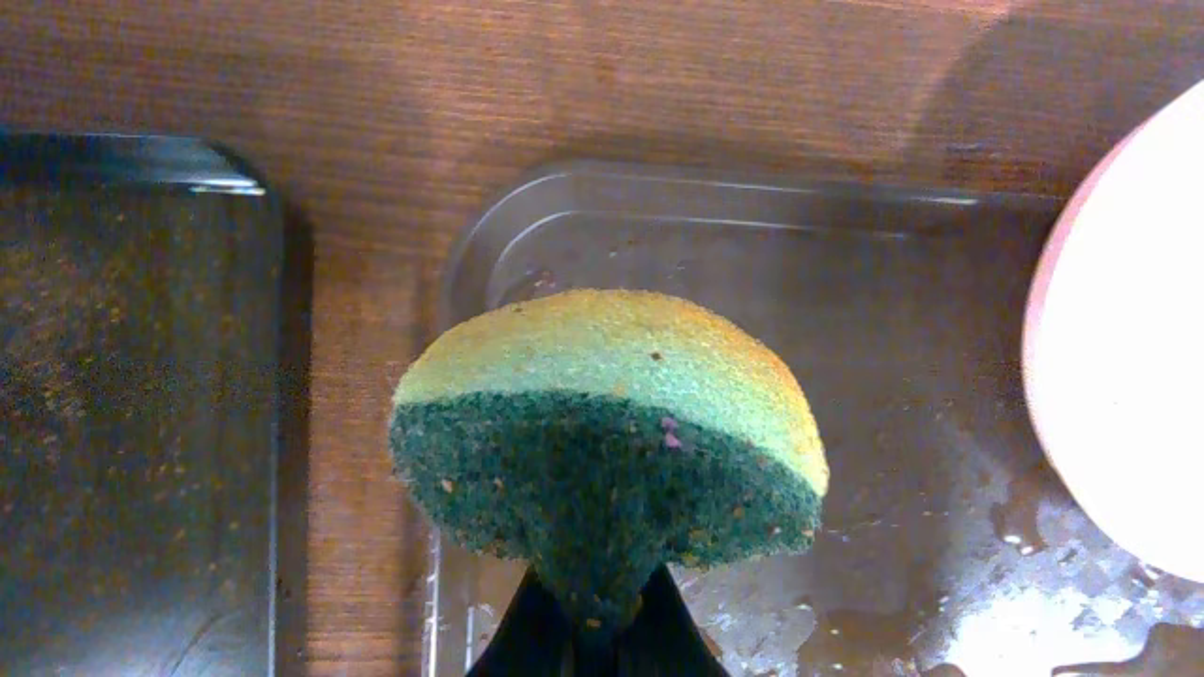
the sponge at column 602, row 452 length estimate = 0.054 metres
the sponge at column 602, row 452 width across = 0.037 metres
